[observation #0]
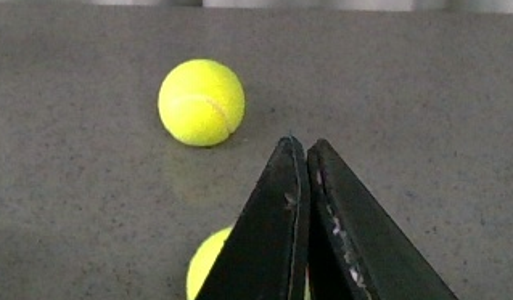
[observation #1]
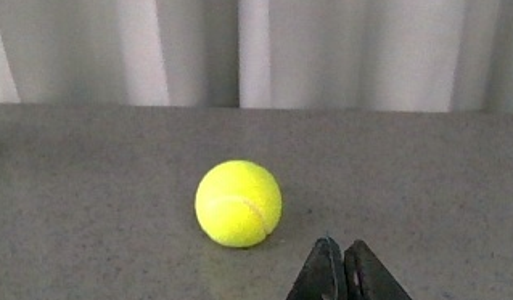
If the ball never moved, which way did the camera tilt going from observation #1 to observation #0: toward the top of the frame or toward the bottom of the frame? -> toward the bottom of the frame
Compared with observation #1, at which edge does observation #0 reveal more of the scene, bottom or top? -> bottom
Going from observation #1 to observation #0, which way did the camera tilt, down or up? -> down
